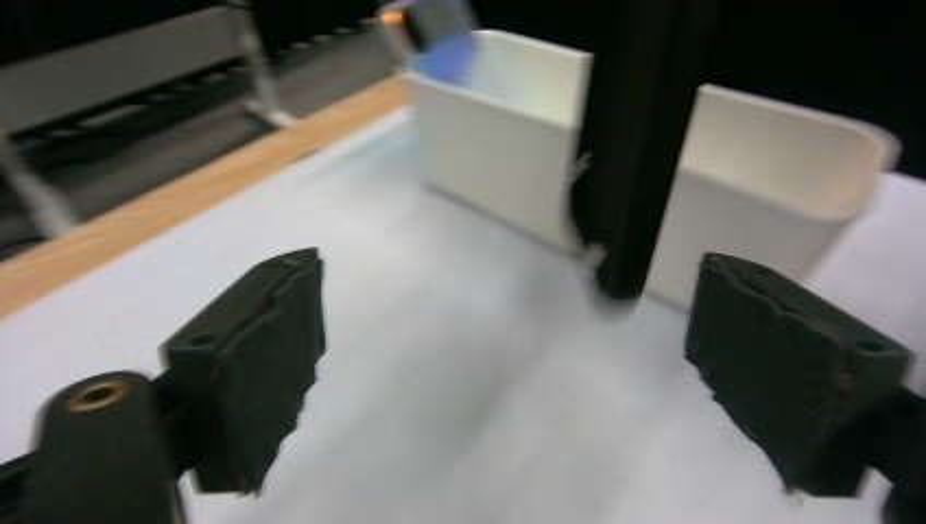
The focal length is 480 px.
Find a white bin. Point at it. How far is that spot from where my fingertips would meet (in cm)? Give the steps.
Where the fingertips would meet: at (503, 294), depth ≈ 11.4 cm
White bin: at (499, 112), depth ≈ 28.2 cm
Ahead = object depth - fingertip depth = 28.2 - 11.4 = 16.8 cm
Right of the fingertips ≈ 1.2 cm
Down from the fingertips ≈ -9.7 cm
Straight-line distance = √(ahead² + right² + down²) = √(16.8² + 1.2² + (-9.7)²) = 19.4 cm
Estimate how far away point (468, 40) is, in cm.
35.7
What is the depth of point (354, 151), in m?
0.42
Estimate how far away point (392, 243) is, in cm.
33.8
